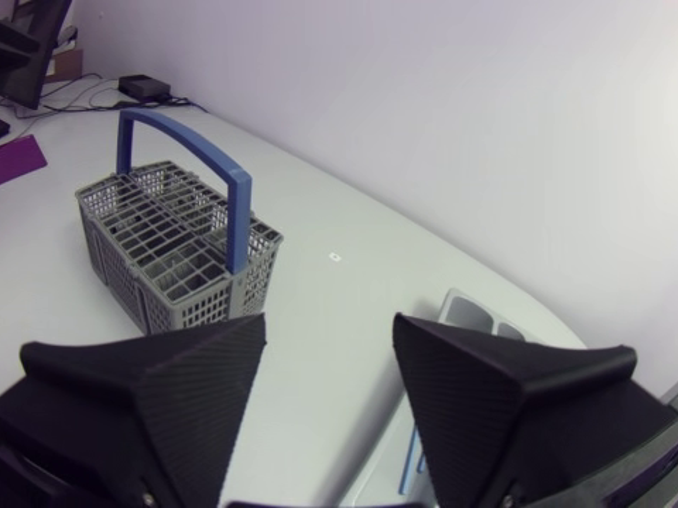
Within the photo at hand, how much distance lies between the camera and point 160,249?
0.26m

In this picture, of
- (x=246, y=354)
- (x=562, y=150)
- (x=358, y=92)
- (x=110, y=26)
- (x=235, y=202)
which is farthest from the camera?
(x=110, y=26)

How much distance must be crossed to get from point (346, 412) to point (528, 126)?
59.8 cm

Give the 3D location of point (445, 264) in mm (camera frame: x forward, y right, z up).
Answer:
(622, 214, -23)

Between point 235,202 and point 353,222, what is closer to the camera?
point 235,202

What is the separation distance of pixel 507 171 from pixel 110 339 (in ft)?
2.38

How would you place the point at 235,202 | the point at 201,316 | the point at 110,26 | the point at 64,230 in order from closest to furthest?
the point at 235,202, the point at 201,316, the point at 64,230, the point at 110,26

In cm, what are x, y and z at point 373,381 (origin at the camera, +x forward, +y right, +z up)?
(36.7, 4.2, -15.5)

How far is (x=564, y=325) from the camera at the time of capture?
0.59m

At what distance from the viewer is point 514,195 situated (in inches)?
23.49

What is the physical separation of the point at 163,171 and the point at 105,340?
224mm

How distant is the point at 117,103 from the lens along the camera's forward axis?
2.560 feet

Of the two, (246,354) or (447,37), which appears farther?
(447,37)

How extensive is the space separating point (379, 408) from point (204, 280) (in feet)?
0.78

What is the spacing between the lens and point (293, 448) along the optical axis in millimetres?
275

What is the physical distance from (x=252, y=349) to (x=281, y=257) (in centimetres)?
39.5

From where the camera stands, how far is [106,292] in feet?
1.07

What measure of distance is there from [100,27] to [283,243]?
1.85m

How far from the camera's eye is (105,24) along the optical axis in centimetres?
104.8

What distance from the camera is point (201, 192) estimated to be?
1.141 ft

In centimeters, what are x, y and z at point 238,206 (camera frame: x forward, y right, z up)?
(23.6, -7.7, 3.6)

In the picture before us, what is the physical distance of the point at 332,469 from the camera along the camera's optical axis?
26.7 centimetres

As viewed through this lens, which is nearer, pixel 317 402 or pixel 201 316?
pixel 201 316
